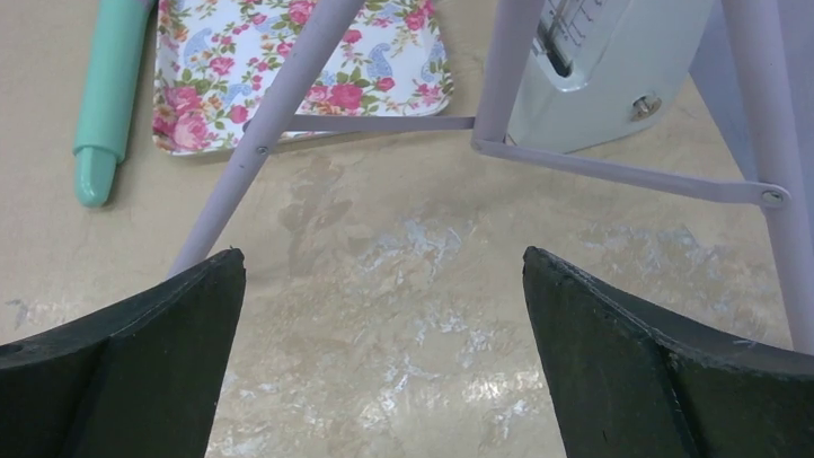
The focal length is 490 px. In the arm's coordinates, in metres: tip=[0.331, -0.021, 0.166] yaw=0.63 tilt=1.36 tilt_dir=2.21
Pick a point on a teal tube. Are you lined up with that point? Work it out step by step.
Teal tube: pixel (113, 69)
Going straight down, the gripper lands at: (397, 382)
Error right in the picture: about -0.197 m
Error up in the picture: about 0.204 m
Picture right, in the arm's axes = (cos(yaw), sin(yaw)) = (cos(0.63), sin(0.63)) = (0.808, 0.589)
Picture up, in the arm's axes = (-sin(yaw), cos(yaw)) = (-0.589, 0.808)
Move = error right * picture right + error up * picture up = -0.197 * (0.808, 0.589) + 0.204 * (-0.589, 0.808) = (-0.279, 0.049) m
New position = tip + move = (0.331, -0.021) + (-0.279, 0.049) = (0.052, 0.028) m
Length of the move = sqrt((-0.279)^2 + 0.049^2) = 0.283 m
Lined up (within 0.02 m)? 0.283 >= 0.02, so no
